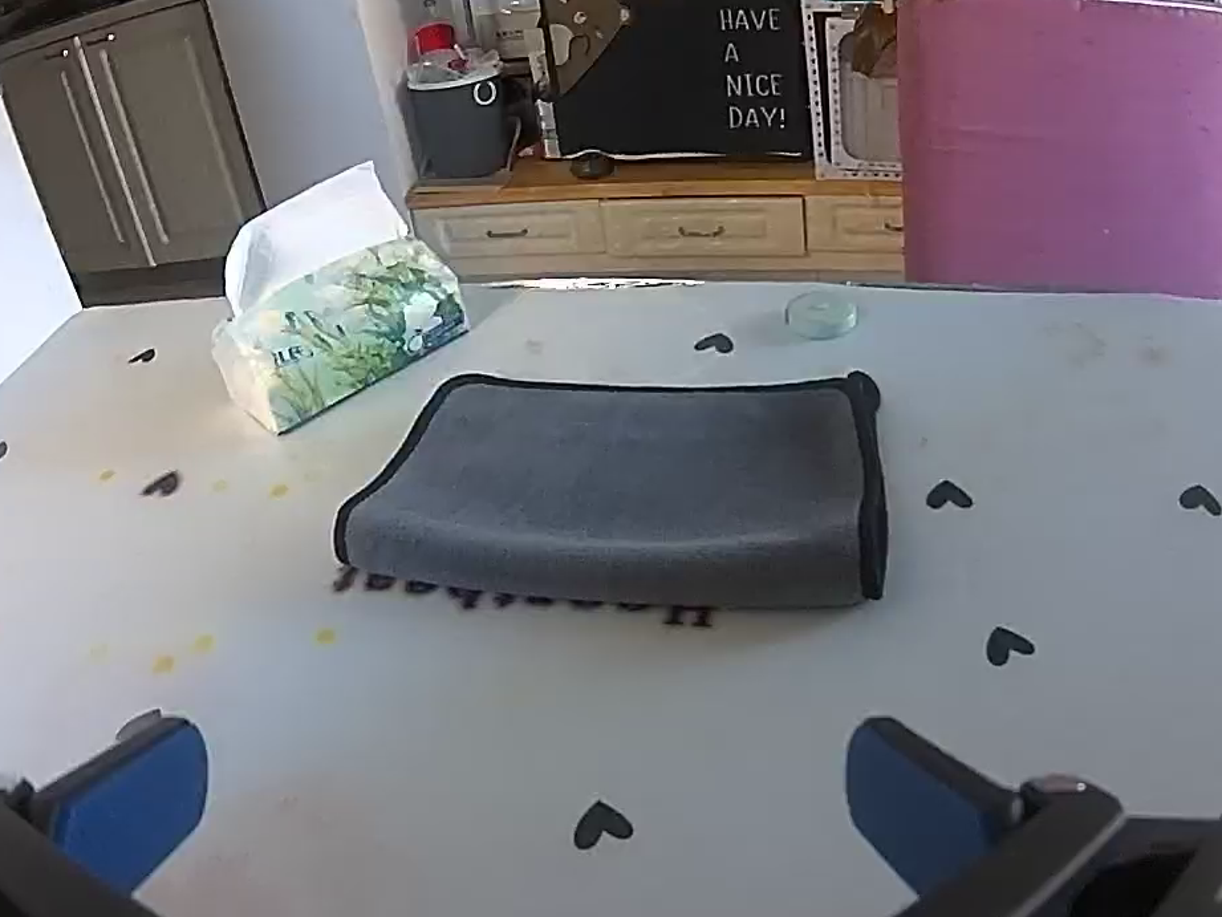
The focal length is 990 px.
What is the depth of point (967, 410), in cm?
58.3
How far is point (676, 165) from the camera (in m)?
2.254
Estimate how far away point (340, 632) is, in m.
0.526
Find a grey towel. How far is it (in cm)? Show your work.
Position in the image: (715, 498)
Endpoints: (359, 492), (882, 489)
Size in the image = √((882 - 359)² + (492 - 489)²) = 523 px
True size ≈ 29.8 cm
Distance from the camera = focal length × true size / size in the image = 990 × 29.8 / 523 = 56.4 cm
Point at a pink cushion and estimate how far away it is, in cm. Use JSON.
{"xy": [1078, 138], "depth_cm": 160.7}
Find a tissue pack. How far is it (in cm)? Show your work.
Position in the image: (332, 331)
Endpoints: (215, 355), (423, 243)
Size in the image = √((423 - 215)² + (355 - 243)²) = 236 px
True size ≈ 17.7 cm
Distance from the camera = focal length × true size / size in the image = 990 × 17.7 / 236 = 74.2 cm
